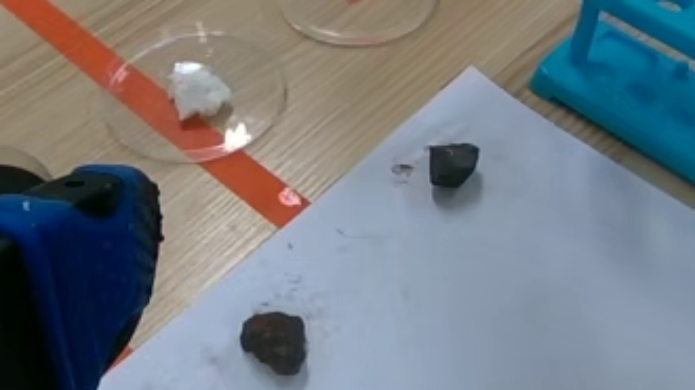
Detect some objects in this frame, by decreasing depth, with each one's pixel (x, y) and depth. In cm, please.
1. clear petri dish: [140, 114], 41.3 cm
2. white lump: [194, 89], 40.4 cm
3. dark rock: [453, 165], 37.1 cm
4. dark rock: [276, 340], 31.9 cm

